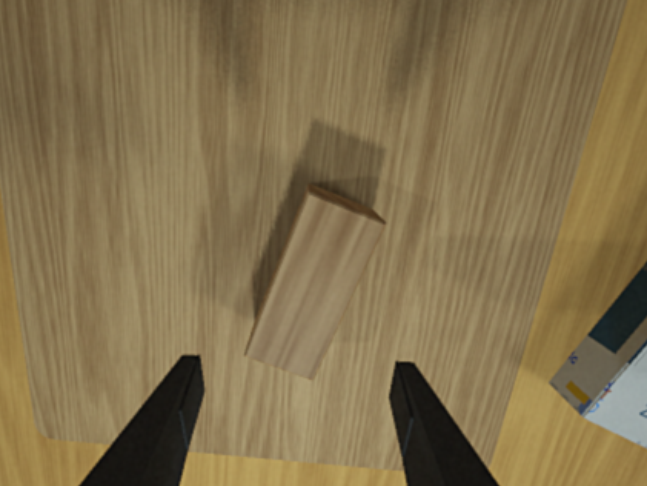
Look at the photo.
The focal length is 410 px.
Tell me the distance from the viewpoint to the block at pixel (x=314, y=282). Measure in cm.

about 17.9 cm

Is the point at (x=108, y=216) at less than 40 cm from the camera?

yes

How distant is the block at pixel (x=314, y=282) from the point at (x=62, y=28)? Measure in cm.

about 16.3 cm

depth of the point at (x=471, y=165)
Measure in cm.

about 21.1 cm

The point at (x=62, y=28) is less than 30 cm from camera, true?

yes

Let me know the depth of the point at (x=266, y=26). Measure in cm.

about 19.4 cm

